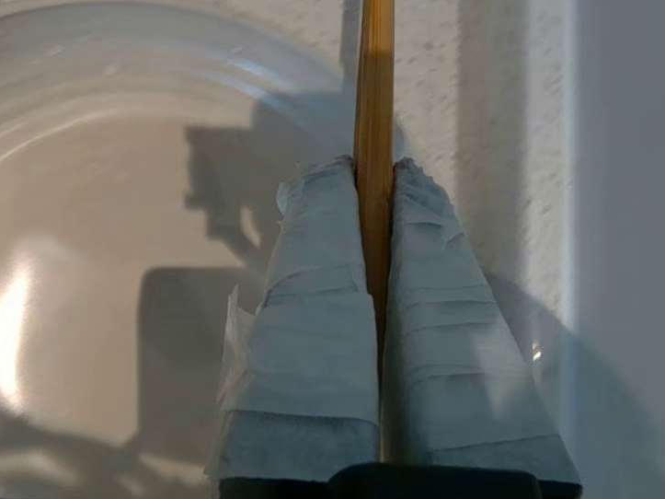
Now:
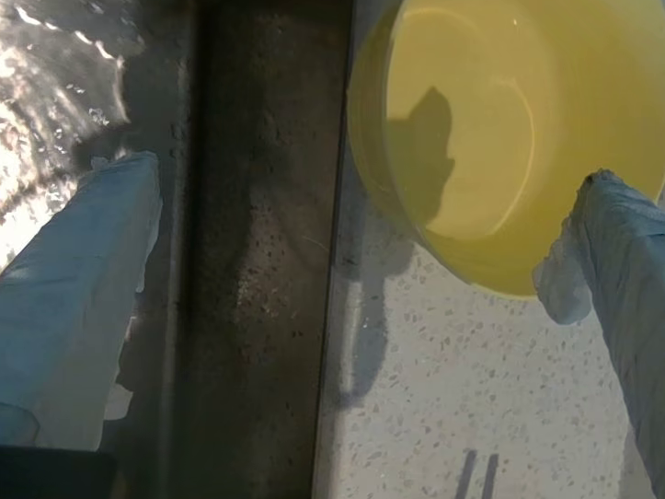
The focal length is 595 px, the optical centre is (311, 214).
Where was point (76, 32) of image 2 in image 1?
out of view
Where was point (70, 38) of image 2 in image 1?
out of view
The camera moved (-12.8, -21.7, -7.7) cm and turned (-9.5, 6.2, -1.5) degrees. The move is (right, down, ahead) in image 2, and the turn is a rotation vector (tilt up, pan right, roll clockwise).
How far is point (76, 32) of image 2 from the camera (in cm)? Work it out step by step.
In image 1: out of view, so can't triangulate
Depth: about 38.6 cm
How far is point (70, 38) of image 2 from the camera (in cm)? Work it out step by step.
In image 1: out of view, so can't triangulate
Depth: about 38.5 cm
